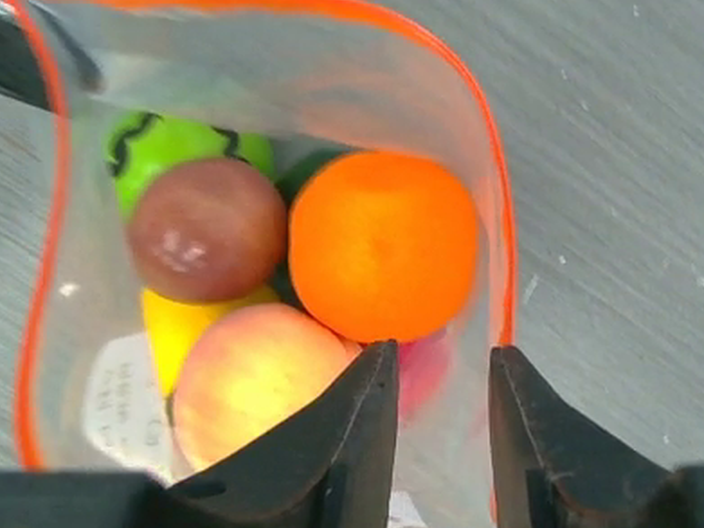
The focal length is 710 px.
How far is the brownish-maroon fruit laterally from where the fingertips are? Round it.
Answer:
9 cm left
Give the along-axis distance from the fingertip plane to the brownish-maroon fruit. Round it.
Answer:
11 cm
